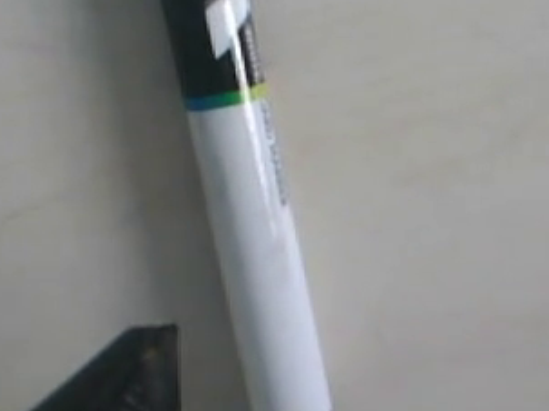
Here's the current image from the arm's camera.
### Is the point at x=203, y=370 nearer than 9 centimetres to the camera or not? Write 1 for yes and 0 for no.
0

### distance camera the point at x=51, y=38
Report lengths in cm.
About 16.4 centimetres

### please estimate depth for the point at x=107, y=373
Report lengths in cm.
About 10.3 centimetres

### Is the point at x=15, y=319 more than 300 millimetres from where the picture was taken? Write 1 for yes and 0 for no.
0

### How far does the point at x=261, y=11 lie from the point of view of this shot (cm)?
About 16.4 centimetres

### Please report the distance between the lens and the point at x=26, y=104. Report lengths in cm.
About 16.7 centimetres

